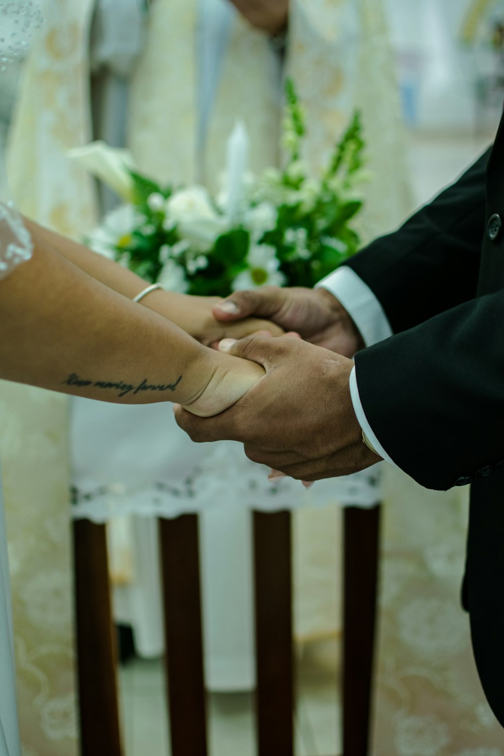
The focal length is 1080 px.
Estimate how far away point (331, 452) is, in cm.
121.1
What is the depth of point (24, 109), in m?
1.778
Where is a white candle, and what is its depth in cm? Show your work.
Location: (237, 166)
Edges: (232, 218), (240, 119)
Size in the image = sqrt((240 - 232)^2 + (218 - 119)^2) = 99 px
Real size: about 13.6 cm
Distance from the camera = focal length * real size / size in the image = 1080 * 13.6 / 99 = 148.4 cm
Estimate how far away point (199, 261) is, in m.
1.475
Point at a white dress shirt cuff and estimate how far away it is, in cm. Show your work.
Location: (365, 420)
Edges: (350, 373), (394, 466)
Size in the image = sqrt((394 - 350)^2 + (466 - 373)^2) = 103 px
Real size: about 11.0 cm
Distance from the camera = focal length * real size / size in the image = 1080 * 11.0 / 103 = 115.3 cm
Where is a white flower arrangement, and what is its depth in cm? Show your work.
Location: (236, 217)
Edges: (88, 238), (360, 204)
Size in the image = sqrt((360 - 88)^2 + (238 - 204)^2) = 274 px
Real size: about 38.3 cm
Distance from the camera = focal length * real size / size in the image = 1080 * 38.3 / 274 = 151.0 cm
